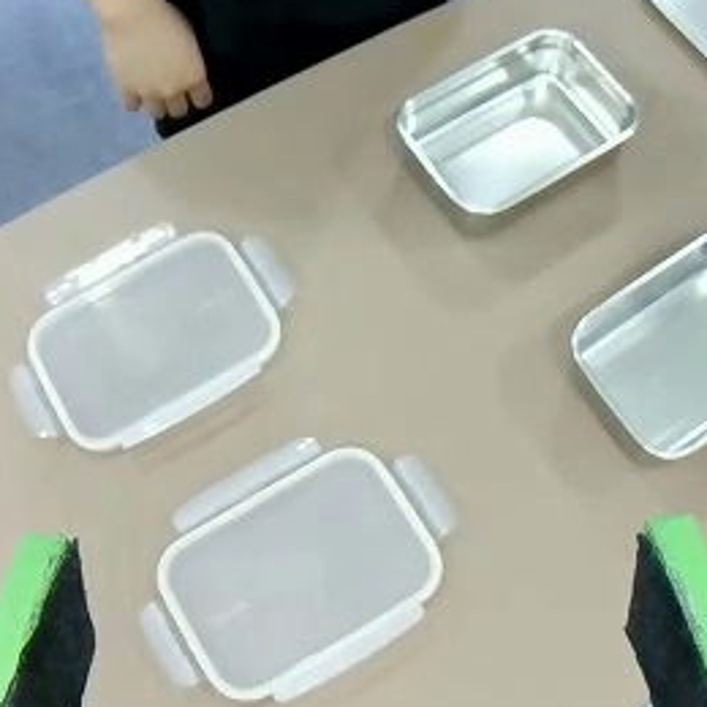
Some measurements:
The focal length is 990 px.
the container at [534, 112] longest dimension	18.0 centimeters.
